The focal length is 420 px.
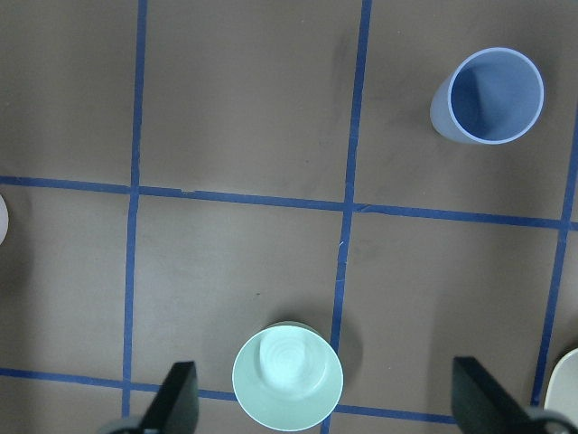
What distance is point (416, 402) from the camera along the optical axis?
48.9 cm

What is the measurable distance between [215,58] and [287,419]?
0.404 meters

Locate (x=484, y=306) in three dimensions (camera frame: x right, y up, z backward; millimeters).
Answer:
(218, -98, -470)

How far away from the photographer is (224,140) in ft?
1.528

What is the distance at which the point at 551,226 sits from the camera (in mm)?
455

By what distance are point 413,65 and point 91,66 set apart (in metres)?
0.351

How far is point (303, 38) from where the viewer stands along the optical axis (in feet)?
1.464

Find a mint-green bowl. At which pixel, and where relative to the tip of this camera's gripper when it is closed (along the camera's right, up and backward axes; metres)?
[287,378], offset (-0.015, -0.130, -0.332)

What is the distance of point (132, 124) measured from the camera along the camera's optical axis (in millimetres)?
470

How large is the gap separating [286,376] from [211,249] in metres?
0.174

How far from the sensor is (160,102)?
46.5 centimetres

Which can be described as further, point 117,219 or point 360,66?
point 117,219

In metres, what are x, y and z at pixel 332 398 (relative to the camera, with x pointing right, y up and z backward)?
(0.046, -0.195, -0.453)

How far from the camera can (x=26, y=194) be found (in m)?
0.489

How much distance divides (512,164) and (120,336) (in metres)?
0.488

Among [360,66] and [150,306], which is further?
[150,306]

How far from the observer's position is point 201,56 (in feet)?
1.495
